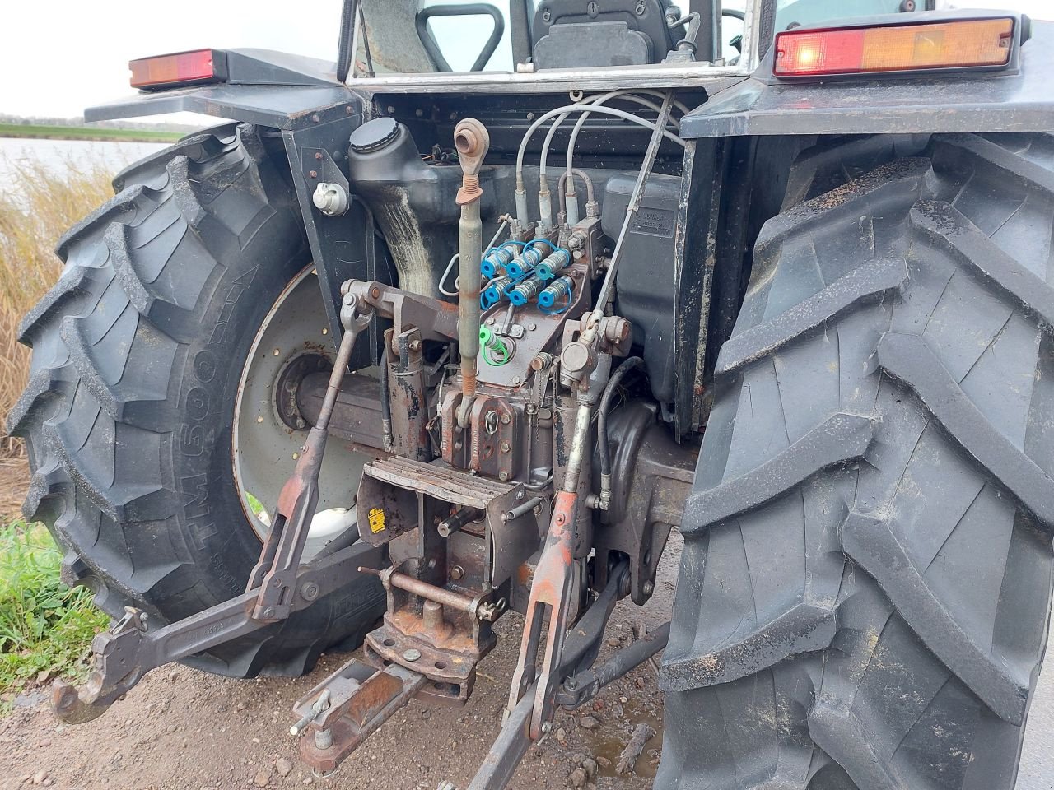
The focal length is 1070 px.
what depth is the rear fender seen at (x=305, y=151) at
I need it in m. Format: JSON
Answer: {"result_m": 2.17}
